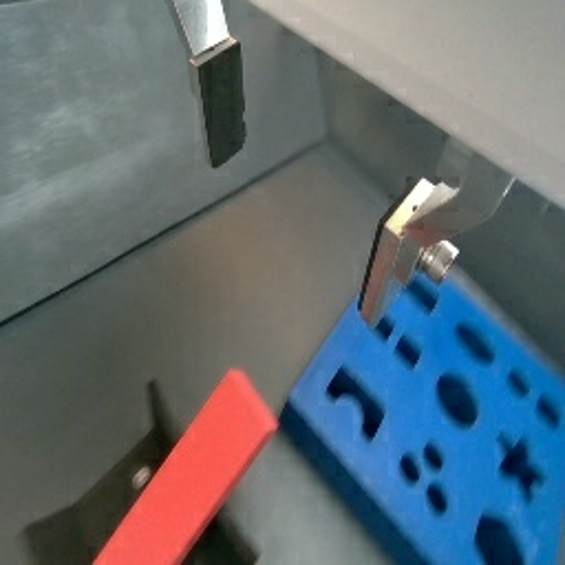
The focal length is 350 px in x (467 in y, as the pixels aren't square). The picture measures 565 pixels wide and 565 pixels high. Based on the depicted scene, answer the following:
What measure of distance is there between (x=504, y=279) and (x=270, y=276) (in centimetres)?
31.9

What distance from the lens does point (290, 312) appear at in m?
0.405

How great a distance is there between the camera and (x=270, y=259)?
43.6 cm

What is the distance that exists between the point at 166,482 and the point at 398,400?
210 mm

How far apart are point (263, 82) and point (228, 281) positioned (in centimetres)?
24.0

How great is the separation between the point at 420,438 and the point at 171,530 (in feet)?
0.709

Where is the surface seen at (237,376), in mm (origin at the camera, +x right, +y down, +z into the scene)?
(-26, 47, 231)

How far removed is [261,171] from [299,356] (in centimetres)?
22.4

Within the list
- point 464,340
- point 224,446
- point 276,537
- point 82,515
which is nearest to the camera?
point 224,446

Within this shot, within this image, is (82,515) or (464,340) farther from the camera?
(464,340)

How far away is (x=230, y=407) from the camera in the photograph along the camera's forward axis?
22.3cm

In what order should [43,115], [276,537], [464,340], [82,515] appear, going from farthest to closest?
[464,340]
[43,115]
[276,537]
[82,515]

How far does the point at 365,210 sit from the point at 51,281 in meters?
0.408

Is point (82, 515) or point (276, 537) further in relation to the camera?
point (276, 537)

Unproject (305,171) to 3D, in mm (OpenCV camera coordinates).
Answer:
(46, -130, 534)

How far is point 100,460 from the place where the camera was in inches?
11.50

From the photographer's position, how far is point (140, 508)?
227 millimetres

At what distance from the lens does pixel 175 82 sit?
420 mm

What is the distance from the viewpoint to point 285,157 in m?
0.530

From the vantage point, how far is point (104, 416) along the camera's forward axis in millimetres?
309

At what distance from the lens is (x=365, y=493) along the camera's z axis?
0.922 feet

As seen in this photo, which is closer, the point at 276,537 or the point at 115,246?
the point at 276,537

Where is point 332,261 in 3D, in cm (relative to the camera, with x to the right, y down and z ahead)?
(7.4, -2.1, 45.7)
